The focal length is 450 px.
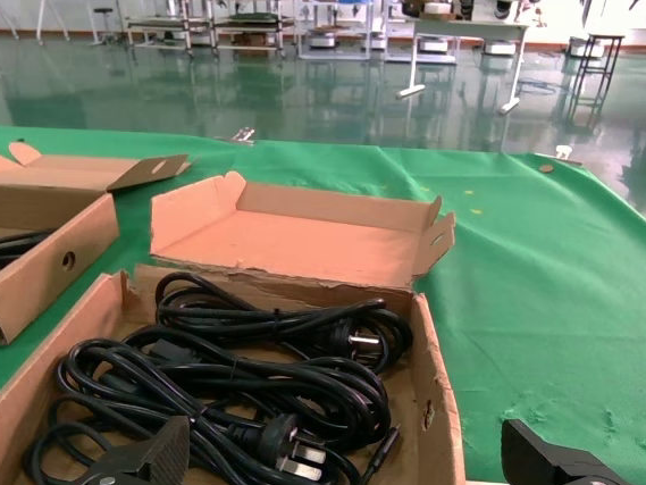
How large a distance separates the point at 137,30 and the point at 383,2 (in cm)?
291.6

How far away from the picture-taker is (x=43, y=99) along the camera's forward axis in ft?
11.688

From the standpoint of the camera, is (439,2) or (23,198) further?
(439,2)

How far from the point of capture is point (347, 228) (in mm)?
491

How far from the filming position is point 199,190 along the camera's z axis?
47.0 cm

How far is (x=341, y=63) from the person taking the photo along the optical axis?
4.535 m

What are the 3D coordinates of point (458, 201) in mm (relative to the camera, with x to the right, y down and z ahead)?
(168, -51, 550)

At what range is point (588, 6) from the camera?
387.4cm

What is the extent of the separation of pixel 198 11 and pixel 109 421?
5747mm

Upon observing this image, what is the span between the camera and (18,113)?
323.2 centimetres

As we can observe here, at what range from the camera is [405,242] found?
0.458m

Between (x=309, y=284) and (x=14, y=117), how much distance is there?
3.623m

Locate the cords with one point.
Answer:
[227,389]

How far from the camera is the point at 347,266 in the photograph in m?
0.416

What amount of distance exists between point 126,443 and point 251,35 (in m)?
5.350

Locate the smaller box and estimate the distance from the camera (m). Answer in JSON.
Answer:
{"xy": [35, 251], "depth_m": 0.367}

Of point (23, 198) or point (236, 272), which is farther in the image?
point (23, 198)

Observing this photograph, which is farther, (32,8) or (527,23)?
(32,8)

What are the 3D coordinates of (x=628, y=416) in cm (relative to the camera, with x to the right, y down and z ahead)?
(19.7, 11.2, 27.8)
